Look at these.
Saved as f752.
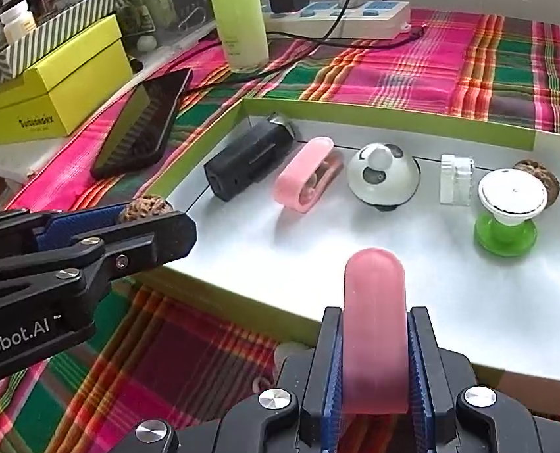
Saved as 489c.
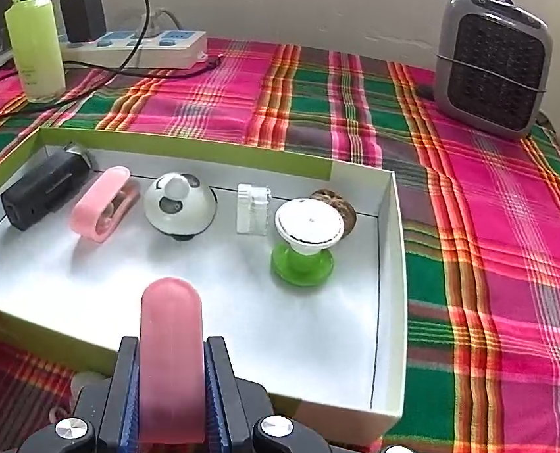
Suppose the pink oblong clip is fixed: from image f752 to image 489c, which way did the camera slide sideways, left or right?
right
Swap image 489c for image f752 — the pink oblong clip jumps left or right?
right
